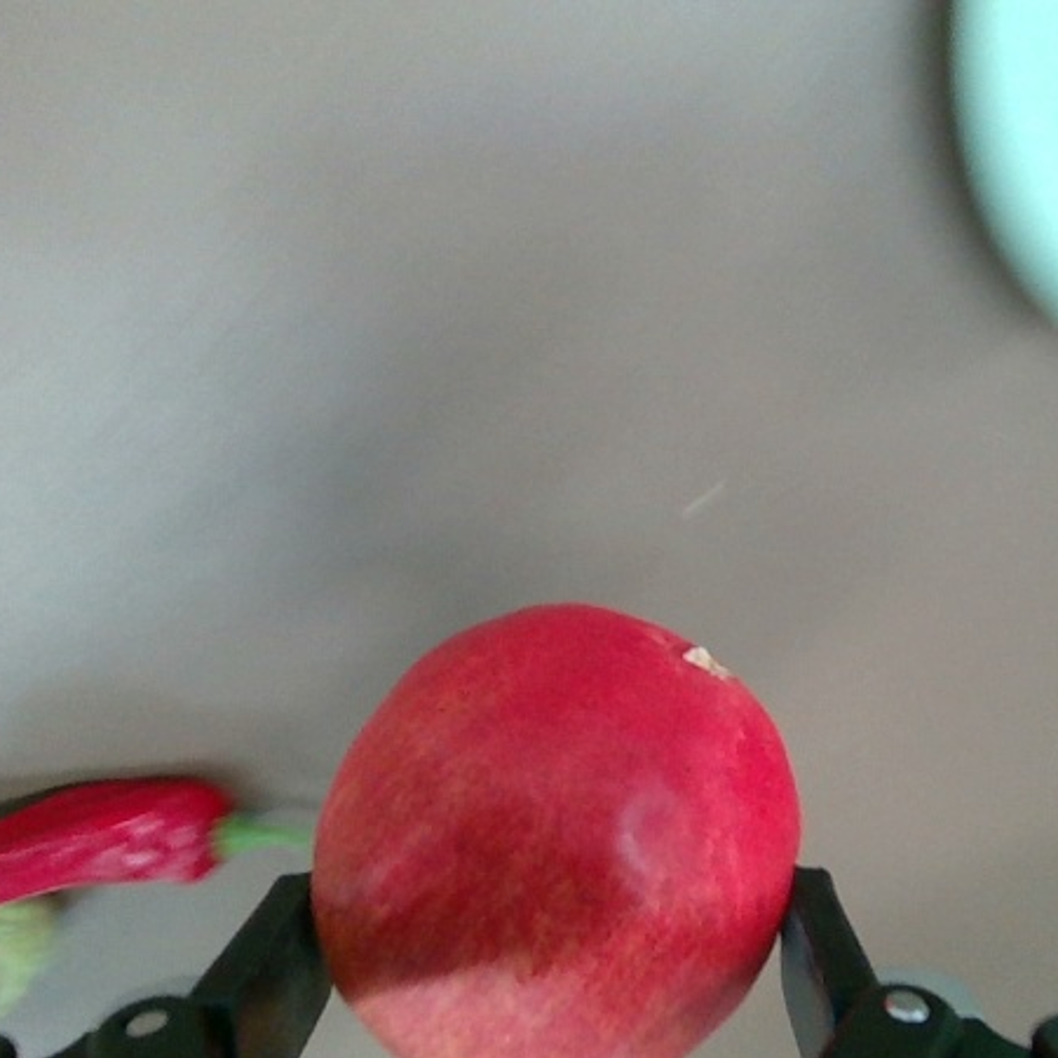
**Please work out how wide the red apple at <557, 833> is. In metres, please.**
Probably around 0.072 m.

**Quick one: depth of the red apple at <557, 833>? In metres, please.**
The red apple at <557, 833> sits about 0.117 m away.

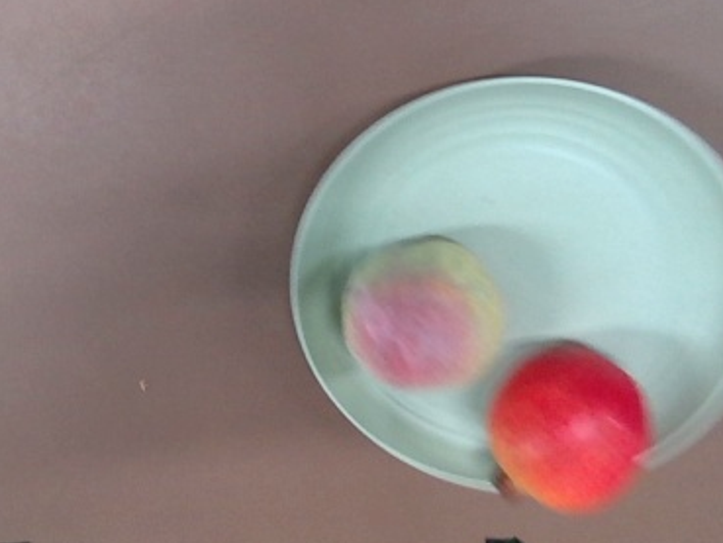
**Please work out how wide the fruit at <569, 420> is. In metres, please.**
Probably around 0.074 m.

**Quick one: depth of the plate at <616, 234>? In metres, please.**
The plate at <616, 234> sits about 0.369 m away.

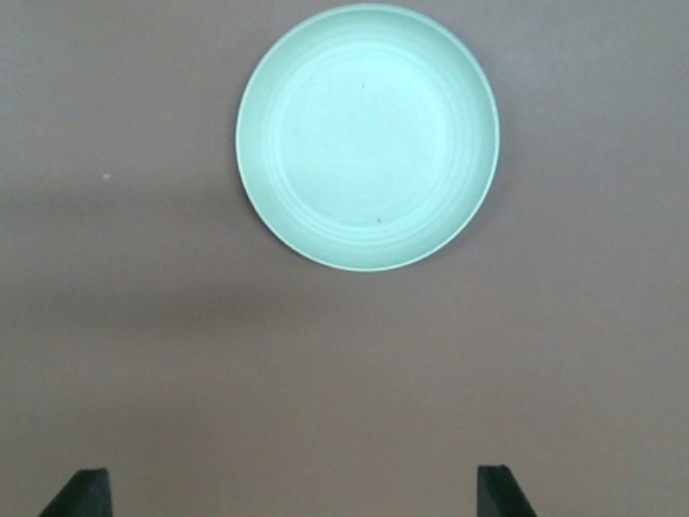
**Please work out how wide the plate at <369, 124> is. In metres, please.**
Probably around 0.226 m.

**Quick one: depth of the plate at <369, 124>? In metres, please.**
The plate at <369, 124> sits about 0.544 m away.

